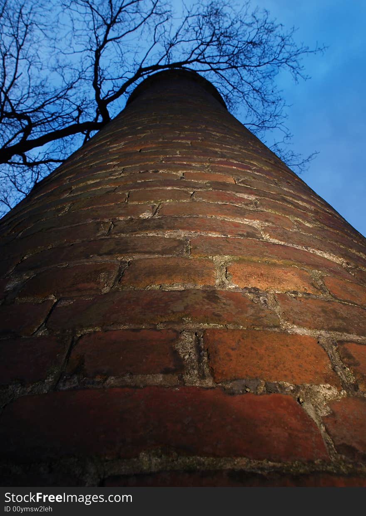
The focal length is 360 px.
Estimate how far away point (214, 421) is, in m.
0.26
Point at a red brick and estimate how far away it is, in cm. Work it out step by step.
Position in the image: (163, 310)
Edges: (53, 310), (268, 308)
Size in pixels = √((268 - 53)² + (310 - 308)²) = 215 px
Physical size ≈ 21.0 cm
Depth = focal length × physical size / size in pixels = 360 × 21.0 / 215 = 35.2 cm
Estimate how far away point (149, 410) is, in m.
0.26
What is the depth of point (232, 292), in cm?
37.0
